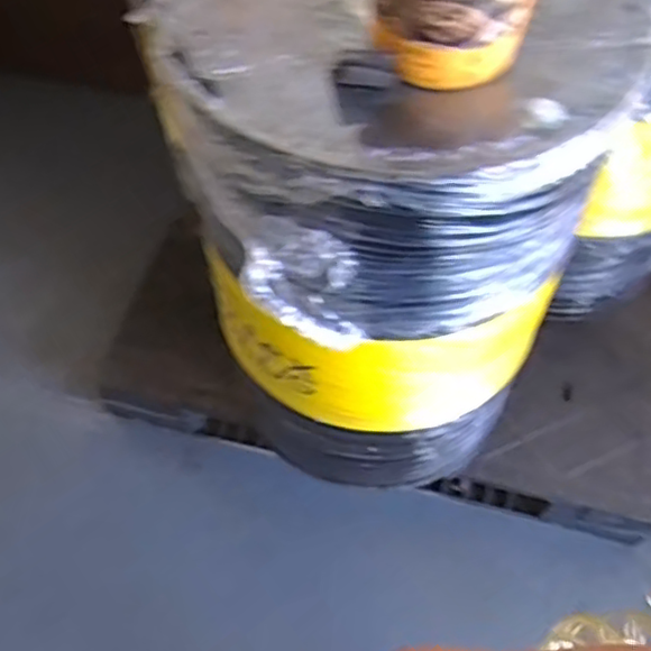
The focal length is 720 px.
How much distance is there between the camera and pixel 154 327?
1461 millimetres

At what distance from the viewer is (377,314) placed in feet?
2.881

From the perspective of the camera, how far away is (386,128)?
2.429ft

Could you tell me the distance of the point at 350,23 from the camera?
80.6 cm

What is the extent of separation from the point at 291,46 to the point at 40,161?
1.875 metres

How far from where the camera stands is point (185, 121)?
76.7 cm

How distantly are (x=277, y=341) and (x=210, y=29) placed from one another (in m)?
0.431

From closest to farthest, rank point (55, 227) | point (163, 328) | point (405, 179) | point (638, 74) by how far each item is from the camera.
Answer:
point (405, 179)
point (638, 74)
point (163, 328)
point (55, 227)

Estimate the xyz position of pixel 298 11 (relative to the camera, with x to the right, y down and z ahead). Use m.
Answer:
(-0.033, -0.375, 0.837)

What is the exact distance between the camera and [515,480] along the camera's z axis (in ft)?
4.536

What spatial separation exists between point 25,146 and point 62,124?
15.3 centimetres

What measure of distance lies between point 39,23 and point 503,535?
193.9cm

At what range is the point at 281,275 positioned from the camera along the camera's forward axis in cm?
84.2

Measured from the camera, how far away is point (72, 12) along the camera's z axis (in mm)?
2089

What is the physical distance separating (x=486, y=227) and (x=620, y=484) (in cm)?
76.8

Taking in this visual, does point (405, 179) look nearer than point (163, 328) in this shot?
Yes

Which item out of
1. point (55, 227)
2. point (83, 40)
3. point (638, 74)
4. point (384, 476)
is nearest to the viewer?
point (638, 74)

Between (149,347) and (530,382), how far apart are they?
0.768 meters

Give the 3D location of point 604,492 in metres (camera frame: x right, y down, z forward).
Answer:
(0.506, 0.301, 1.331)

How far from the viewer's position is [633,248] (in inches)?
55.08

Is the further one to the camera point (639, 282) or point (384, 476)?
point (639, 282)

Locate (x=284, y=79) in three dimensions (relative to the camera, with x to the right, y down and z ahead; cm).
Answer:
(-4.3, -26.1, 74.4)

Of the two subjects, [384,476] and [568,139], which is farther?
[384,476]
